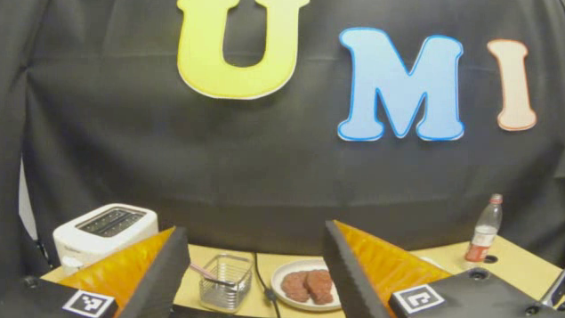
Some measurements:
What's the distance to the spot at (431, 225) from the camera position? 71.7 centimetres.
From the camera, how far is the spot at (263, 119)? 68.6 centimetres.
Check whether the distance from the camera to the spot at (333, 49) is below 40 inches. Yes.
